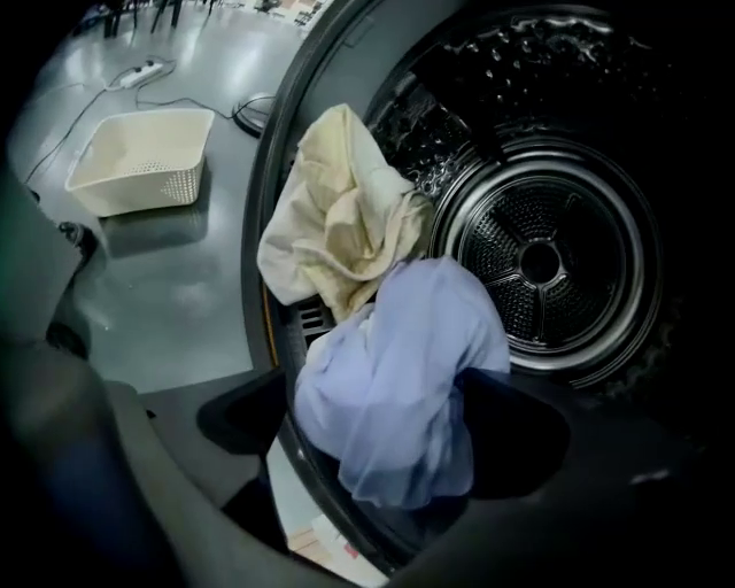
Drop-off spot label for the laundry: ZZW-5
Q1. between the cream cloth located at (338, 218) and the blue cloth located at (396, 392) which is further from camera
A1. The cream cloth

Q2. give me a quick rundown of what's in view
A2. The camera is looking into the open drum of a laundry machine, with a cream cloth and a light blue cloth at its opening. Dark gripper fingers are at the blue cloth. Outside on the shiny grey floor there's an off-white basket, plus a power strip and some cables.

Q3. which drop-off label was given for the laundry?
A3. The drop-off label is ZZW-5.

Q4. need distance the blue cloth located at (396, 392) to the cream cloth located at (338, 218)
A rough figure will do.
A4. About 0.10 m

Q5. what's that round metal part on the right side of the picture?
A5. It's the perforated back of the laundry machine's drum.

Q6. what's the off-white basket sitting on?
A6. The shiny grey floor

